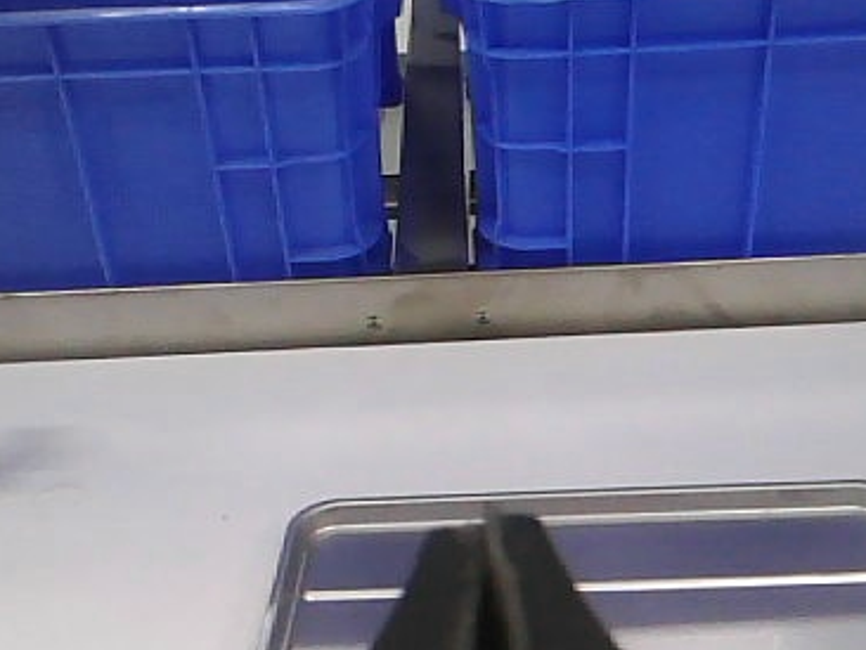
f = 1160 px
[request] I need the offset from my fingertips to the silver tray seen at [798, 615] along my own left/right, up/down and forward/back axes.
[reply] Looks like 109 millimeters right, 171 millimeters down and 237 millimeters forward.
